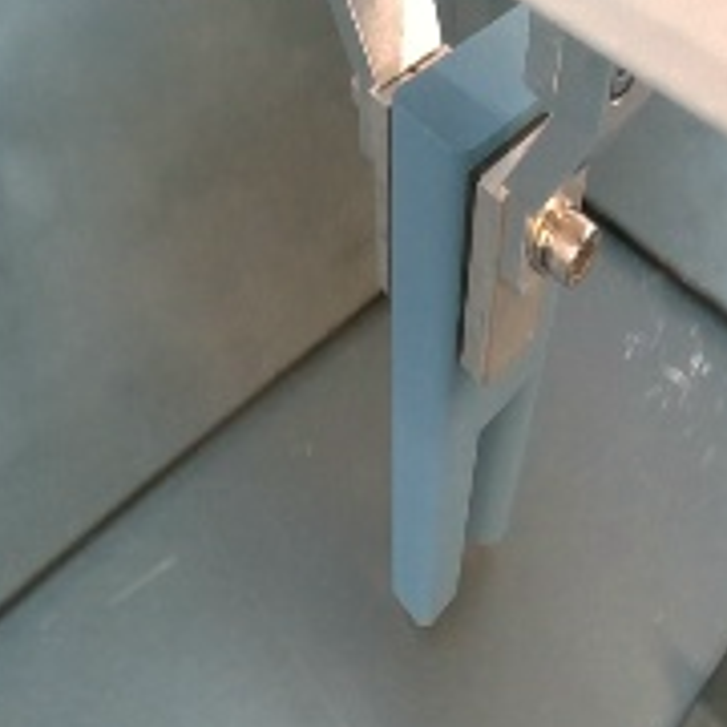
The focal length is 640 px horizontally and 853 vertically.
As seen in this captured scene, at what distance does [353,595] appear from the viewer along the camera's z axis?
0.260 meters

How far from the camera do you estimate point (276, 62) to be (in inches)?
12.31

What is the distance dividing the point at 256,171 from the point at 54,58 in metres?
0.086

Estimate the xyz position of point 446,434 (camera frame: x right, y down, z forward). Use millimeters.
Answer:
(23, 14, 170)

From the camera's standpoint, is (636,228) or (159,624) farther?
(636,228)

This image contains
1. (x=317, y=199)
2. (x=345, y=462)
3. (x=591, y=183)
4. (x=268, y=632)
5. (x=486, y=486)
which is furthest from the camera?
(x=591, y=183)

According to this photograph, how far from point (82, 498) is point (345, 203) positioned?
16.1cm

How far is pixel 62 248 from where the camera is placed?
0.885 feet

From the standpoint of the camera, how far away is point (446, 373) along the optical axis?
0.520 feet

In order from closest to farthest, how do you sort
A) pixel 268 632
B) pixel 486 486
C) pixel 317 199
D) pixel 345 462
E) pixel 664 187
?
pixel 486 486
pixel 268 632
pixel 345 462
pixel 317 199
pixel 664 187

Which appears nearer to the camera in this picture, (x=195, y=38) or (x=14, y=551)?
(x=14, y=551)

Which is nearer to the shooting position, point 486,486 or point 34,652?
point 486,486

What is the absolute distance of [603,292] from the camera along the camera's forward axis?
34.3cm

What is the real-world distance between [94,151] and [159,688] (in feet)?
0.546

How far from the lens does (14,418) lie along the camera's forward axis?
0.856 feet

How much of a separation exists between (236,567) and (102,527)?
6.1cm

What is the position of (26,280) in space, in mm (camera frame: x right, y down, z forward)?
(-134, -24, 264)

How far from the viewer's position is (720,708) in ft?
0.717

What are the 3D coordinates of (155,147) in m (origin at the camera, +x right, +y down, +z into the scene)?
(-0.090, -0.070, 0.287)

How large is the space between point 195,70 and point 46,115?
63 millimetres

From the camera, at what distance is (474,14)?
1.199 ft

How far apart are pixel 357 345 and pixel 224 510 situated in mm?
94

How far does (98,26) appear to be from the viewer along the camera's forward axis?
277mm
